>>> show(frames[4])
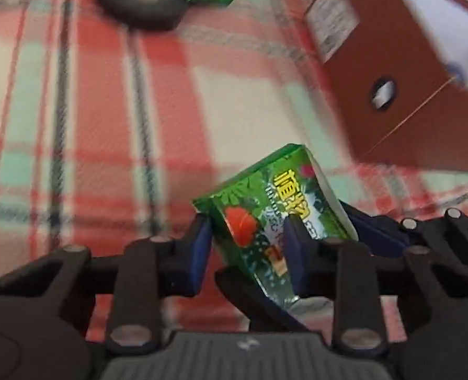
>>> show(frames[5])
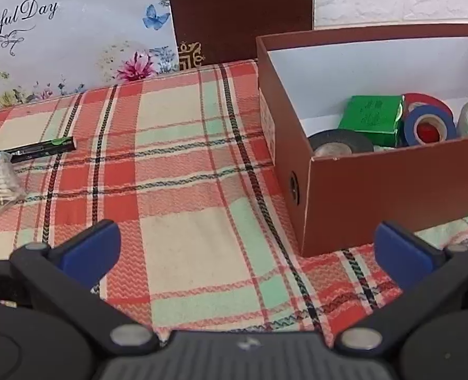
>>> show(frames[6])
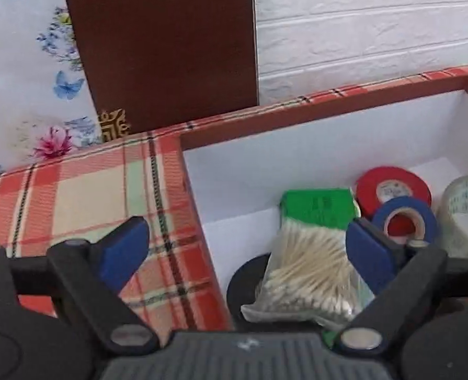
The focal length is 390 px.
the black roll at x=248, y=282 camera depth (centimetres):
26.7
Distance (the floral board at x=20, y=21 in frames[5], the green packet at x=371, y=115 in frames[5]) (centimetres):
43.3
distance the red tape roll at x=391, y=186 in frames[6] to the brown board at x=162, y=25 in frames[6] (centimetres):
27.3
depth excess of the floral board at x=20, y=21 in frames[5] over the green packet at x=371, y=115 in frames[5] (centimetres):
6.3
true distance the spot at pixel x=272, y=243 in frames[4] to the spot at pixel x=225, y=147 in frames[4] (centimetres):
9.6
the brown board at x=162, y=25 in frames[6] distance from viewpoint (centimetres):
37.1
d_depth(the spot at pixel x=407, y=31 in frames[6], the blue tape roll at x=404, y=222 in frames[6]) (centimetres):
21.1
